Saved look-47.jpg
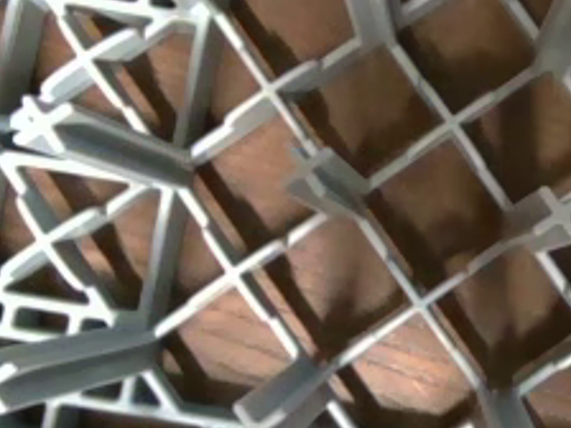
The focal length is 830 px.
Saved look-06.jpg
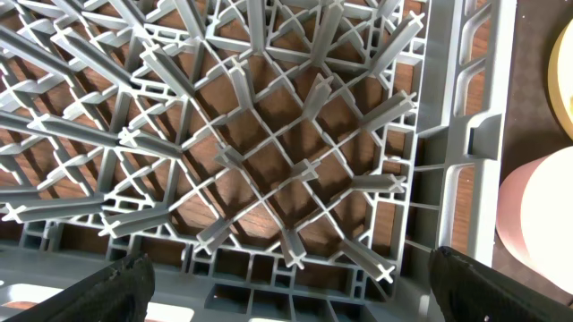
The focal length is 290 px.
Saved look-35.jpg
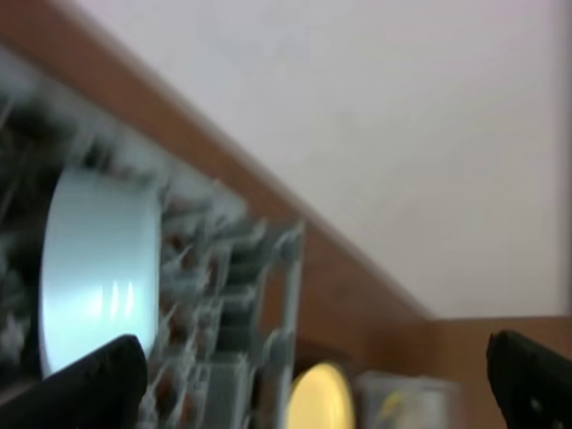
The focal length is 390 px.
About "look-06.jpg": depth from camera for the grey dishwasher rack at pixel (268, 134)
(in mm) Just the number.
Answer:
262
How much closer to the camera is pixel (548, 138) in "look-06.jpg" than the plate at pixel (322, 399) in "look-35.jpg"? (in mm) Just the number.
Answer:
269
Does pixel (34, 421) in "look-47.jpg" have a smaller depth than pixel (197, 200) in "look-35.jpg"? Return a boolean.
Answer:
True
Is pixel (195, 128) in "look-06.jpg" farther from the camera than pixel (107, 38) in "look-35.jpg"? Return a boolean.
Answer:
False
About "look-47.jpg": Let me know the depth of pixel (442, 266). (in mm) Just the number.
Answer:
258
